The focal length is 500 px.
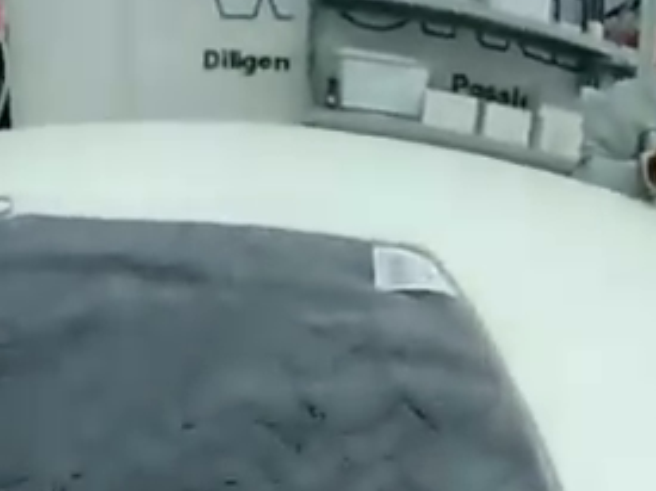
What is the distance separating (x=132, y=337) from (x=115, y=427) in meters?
0.060

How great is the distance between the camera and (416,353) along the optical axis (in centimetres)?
22.8

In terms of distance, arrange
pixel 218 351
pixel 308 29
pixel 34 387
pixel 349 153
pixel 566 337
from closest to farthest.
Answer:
1. pixel 34 387
2. pixel 218 351
3. pixel 566 337
4. pixel 349 153
5. pixel 308 29

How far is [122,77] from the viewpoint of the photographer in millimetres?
2542

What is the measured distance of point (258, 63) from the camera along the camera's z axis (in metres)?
2.574

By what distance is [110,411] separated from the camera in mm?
163

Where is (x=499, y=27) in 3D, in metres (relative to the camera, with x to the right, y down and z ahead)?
(0.954, -1.190, 2.416)

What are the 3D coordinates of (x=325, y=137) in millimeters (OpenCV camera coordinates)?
(2, -197, 903)

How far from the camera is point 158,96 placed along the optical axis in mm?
2624

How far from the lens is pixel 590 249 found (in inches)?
19.21

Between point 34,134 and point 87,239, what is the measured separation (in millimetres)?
779

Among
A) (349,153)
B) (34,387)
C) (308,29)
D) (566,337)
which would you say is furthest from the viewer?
(308,29)

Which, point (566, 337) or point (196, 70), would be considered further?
point (196, 70)

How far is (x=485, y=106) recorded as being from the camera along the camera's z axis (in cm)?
222.3

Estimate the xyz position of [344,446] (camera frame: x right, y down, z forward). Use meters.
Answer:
(0.007, 0.068, 0.164)

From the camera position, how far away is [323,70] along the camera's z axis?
254.4cm

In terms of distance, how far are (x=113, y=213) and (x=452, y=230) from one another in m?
0.288

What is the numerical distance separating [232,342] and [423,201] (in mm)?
356

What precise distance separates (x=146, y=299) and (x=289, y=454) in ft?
0.398

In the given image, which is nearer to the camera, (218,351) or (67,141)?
(218,351)

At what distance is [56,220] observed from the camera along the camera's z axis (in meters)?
0.329

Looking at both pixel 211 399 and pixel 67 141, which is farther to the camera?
pixel 67 141

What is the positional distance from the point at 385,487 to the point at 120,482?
0.279ft
